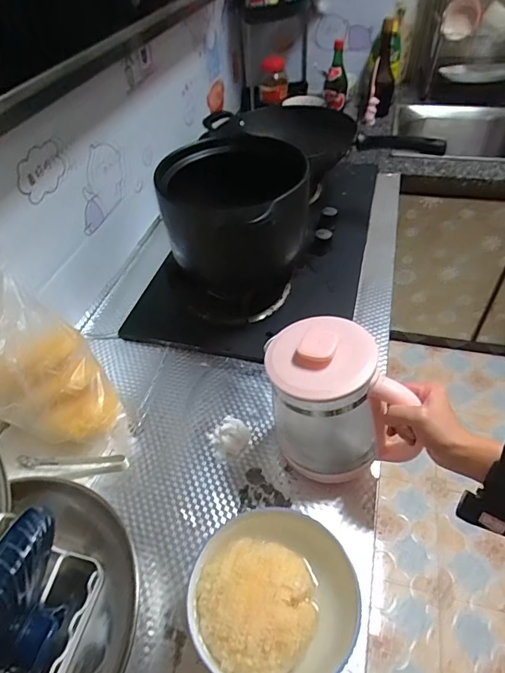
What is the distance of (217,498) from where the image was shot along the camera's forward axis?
59.6cm

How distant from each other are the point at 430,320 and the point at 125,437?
1.384 meters

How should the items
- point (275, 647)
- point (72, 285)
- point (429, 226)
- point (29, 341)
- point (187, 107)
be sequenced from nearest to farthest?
1. point (275, 647)
2. point (29, 341)
3. point (72, 285)
4. point (187, 107)
5. point (429, 226)

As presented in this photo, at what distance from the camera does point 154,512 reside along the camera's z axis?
590 millimetres

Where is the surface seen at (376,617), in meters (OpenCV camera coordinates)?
(0.330, 0.750, 1.132)

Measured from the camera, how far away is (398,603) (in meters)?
1.156

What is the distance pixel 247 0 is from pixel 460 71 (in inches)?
37.16

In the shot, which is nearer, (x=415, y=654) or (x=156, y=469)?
(x=156, y=469)

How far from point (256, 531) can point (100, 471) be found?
257 mm

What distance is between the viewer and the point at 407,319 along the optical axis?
5.599 feet

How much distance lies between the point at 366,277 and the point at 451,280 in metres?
0.761

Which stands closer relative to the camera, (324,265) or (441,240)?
(324,265)

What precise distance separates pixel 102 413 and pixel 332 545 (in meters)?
0.374

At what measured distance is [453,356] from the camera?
1769mm

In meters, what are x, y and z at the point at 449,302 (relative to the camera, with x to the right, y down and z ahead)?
(0.745, -0.129, 1.606)

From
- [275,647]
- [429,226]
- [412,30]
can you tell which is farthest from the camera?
[412,30]

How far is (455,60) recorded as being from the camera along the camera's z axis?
1649 millimetres

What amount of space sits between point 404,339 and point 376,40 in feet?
3.585

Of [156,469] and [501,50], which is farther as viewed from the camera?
[501,50]

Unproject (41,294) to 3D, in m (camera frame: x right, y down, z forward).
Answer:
(-0.356, -0.071, 0.716)

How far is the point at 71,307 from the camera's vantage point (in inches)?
31.33

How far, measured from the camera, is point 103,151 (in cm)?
84.6

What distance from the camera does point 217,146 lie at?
2.536 feet
